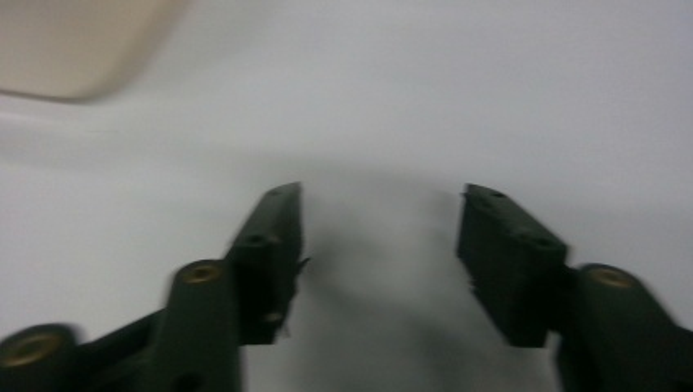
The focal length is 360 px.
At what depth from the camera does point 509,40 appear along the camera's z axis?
15.9 cm

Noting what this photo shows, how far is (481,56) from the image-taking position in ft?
0.511

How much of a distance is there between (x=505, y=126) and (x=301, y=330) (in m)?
0.107

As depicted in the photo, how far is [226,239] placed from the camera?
12.6 centimetres

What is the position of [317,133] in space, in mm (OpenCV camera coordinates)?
(-11, -25, 144)

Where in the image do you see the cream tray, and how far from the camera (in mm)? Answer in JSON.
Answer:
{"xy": [74, 44], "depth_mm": 174}

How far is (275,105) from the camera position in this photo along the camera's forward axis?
0.497 ft

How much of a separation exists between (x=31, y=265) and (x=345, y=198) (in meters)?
0.115

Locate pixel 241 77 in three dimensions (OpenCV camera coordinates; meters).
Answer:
(-0.047, -0.053, 0.160)

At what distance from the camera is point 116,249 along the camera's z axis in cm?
12.7

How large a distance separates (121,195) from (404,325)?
0.116 m

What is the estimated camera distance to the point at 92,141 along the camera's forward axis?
5.88 inches

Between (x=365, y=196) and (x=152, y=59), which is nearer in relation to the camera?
(x=365, y=196)

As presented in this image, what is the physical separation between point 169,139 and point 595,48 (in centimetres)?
18.7

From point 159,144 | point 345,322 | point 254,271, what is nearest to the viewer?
point 254,271

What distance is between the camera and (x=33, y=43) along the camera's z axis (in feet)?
0.581

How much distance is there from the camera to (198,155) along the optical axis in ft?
0.467

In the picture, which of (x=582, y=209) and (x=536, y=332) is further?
(x=582, y=209)
